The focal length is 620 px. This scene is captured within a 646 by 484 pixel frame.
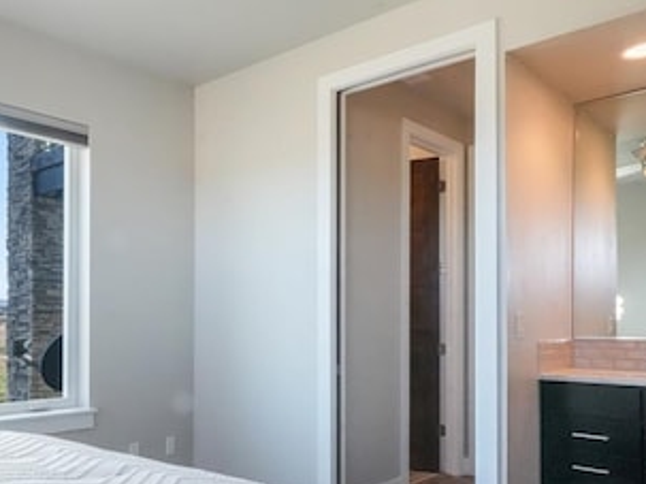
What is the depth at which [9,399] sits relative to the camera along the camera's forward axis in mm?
2800

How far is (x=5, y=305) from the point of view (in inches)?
113

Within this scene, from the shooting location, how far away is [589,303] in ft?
11.5

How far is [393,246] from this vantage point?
159 inches

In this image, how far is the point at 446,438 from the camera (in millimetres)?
4602

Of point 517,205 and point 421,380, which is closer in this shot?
point 517,205

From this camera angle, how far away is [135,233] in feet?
11.2

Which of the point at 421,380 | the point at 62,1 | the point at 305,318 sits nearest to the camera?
the point at 62,1

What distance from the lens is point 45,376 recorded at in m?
3.00

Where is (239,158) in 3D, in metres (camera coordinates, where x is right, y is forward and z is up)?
(-0.51, 3.69, 0.48)

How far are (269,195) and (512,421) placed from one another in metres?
1.68

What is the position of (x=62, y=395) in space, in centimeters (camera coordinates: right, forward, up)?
(-140, 306, -82)

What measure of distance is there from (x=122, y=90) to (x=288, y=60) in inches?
36.8

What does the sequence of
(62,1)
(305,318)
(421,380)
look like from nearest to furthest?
1. (62,1)
2. (305,318)
3. (421,380)

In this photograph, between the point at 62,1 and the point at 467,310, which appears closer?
the point at 62,1

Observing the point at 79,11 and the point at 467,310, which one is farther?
the point at 467,310

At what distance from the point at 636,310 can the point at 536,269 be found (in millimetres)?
679

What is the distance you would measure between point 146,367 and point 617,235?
2.53 m

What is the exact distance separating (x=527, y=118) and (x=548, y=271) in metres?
0.72

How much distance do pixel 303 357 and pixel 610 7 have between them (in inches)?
76.3

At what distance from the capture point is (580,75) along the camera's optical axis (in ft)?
10.7

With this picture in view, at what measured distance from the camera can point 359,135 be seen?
12.4ft

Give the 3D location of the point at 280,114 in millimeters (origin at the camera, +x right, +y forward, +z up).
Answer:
(-264, 3544, 693)
